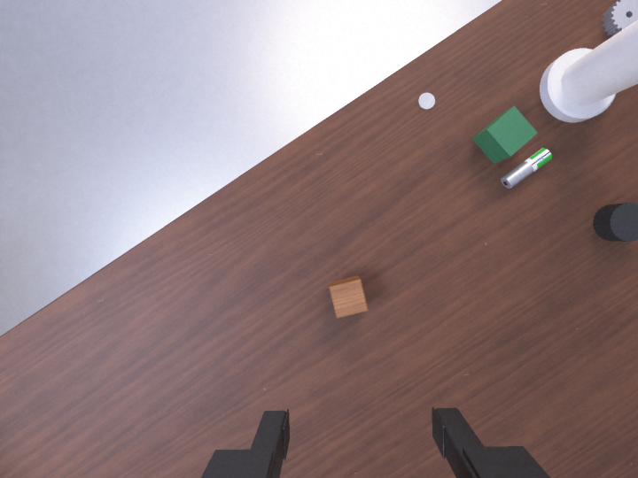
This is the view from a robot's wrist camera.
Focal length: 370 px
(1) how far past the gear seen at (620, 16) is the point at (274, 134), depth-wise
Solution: 29.5 inches.
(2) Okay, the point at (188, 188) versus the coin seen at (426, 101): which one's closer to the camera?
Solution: The coin seen at (426, 101).
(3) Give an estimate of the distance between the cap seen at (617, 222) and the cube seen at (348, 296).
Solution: 13.8 inches.
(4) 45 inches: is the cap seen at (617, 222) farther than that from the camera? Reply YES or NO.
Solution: NO.
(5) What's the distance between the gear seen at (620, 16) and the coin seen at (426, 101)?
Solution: 10.4 inches.
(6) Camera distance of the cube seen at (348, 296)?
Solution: 17.9 inches.
